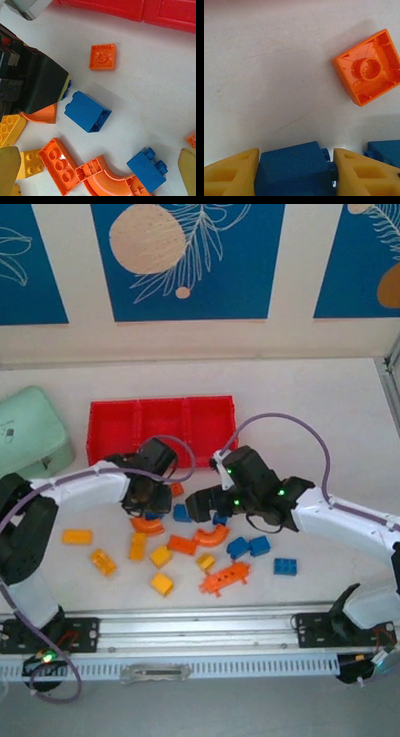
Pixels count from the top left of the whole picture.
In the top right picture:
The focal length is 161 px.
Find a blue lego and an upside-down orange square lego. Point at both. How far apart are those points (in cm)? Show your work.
Blue lego: pixel (292, 171), depth: about 8.1 cm
Upside-down orange square lego: pixel (370, 67), depth: about 9.3 cm
Offset in the image plane: about 7.1 cm
Depth offset = 9.3 - 8.1 = 1.2 cm
Distance = sqrt(offset in the image plane^2 + depth offset^2) = sqrt(7.1^2 + 1.2^2) = 7.2 cm
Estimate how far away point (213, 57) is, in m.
0.09
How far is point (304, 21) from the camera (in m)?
0.09
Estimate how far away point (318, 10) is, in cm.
9.3
